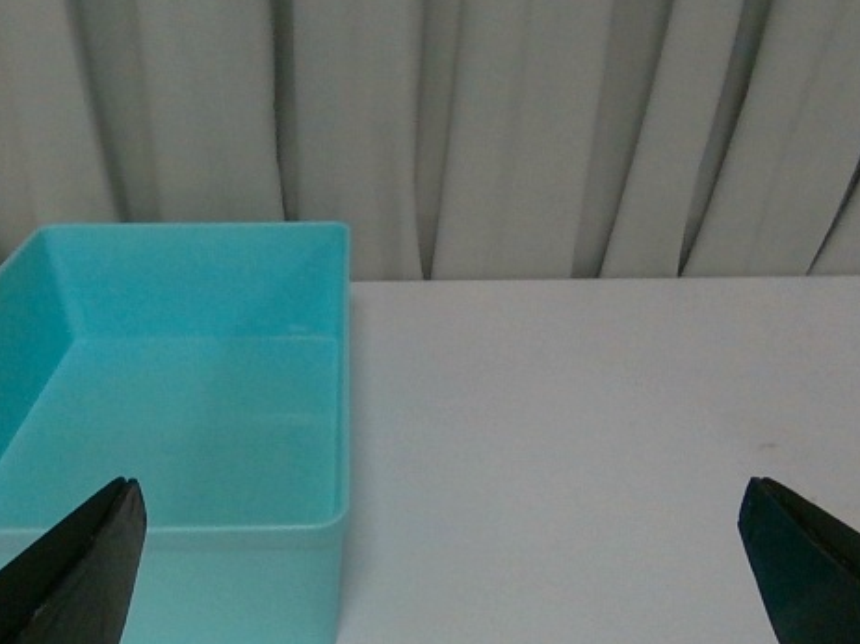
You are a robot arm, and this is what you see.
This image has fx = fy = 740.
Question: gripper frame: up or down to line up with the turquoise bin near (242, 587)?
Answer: Go down.

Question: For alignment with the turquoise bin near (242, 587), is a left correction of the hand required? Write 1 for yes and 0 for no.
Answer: 1

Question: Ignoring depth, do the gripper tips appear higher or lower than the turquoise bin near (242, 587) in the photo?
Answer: The gripper tips are higher in the photo.

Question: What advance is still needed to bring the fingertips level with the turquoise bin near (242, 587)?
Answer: 0.135 m along the approach axis.

